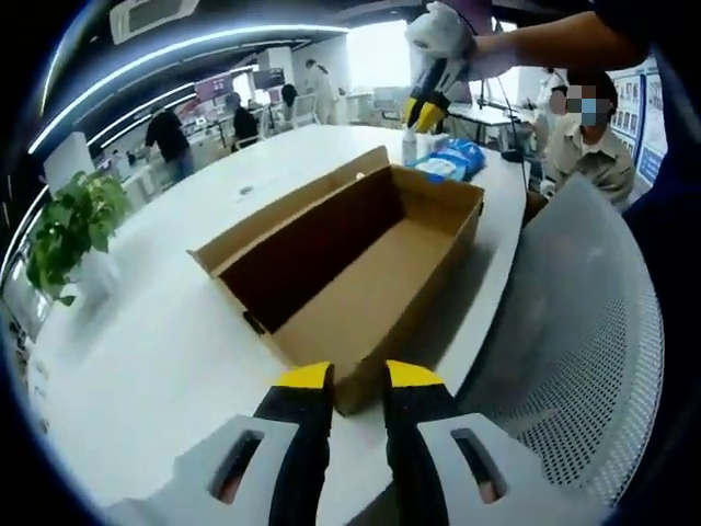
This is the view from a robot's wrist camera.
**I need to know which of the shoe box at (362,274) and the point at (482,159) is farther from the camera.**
the point at (482,159)

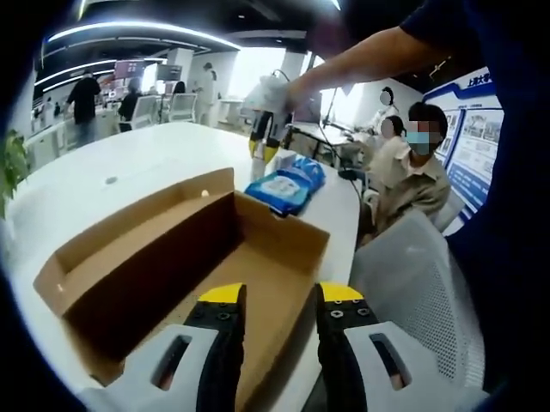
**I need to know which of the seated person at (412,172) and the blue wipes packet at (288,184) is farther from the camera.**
the seated person

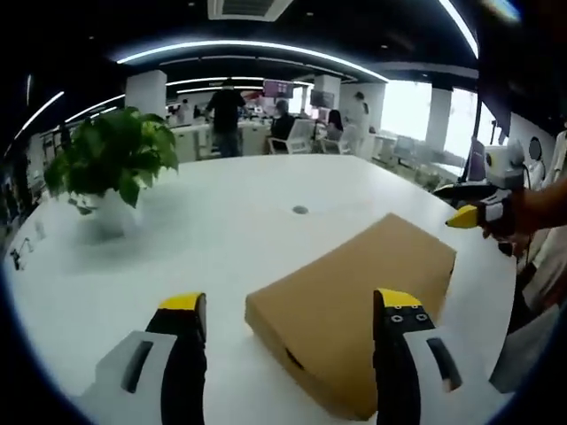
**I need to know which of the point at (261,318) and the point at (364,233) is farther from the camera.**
the point at (364,233)

